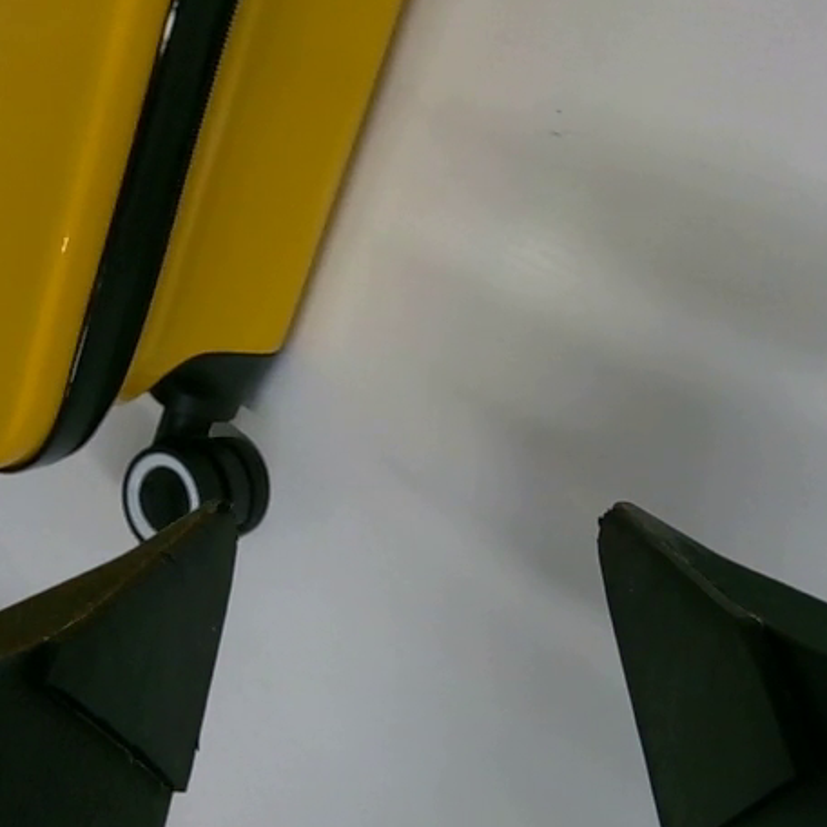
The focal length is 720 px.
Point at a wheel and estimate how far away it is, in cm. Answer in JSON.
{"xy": [176, 476], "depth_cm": 33.1}
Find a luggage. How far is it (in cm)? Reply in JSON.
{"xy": [93, 160], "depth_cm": 22.0}
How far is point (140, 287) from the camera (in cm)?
25.4
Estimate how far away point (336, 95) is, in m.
0.29
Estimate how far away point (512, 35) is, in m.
0.28
